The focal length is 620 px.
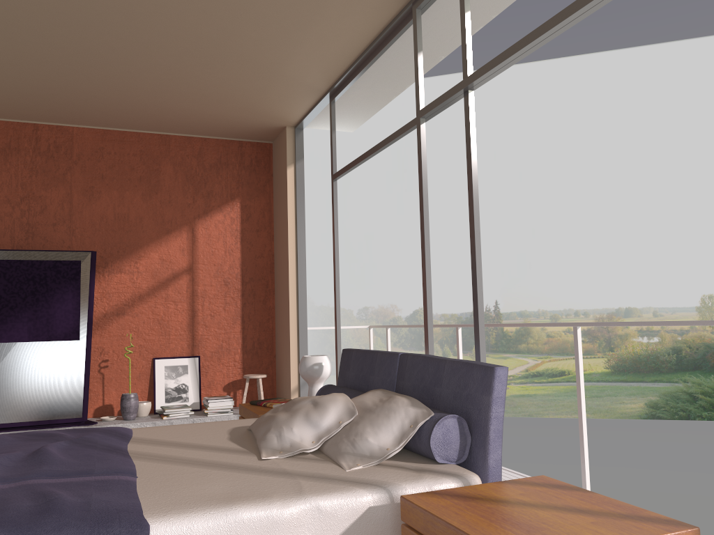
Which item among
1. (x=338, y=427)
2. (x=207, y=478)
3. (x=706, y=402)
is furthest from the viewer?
(x=706, y=402)

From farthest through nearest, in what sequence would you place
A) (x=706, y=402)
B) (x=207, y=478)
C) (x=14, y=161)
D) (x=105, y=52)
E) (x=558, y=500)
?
1. (x=706, y=402)
2. (x=14, y=161)
3. (x=105, y=52)
4. (x=207, y=478)
5. (x=558, y=500)

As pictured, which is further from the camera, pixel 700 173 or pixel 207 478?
pixel 700 173

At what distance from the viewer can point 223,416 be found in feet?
19.3

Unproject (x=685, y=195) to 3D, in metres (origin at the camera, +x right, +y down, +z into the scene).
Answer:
(10.90, -2.40, 20.55)

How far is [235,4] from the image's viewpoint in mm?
3937

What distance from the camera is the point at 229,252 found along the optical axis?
21.7ft

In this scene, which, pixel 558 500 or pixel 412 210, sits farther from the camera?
pixel 412 210

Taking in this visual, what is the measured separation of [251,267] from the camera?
669 cm

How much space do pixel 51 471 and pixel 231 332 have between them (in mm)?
4268

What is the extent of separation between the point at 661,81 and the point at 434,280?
33.8 ft

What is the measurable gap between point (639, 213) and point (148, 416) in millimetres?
19194

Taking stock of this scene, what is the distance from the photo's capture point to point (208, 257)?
653 centimetres

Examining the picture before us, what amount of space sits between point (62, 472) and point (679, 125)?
22679mm

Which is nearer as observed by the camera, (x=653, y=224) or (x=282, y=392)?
(x=282, y=392)

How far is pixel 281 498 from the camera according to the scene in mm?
1974

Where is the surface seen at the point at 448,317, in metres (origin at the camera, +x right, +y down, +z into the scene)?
(3.36, 1.82, 22.63)

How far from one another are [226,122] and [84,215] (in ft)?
5.50

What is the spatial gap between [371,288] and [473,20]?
19544mm

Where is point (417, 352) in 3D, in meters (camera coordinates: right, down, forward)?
(2.23, 3.14, 22.90)

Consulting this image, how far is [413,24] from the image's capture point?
394cm

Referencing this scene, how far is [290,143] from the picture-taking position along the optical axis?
20.9 feet

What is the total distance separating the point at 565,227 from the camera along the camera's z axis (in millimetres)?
21639
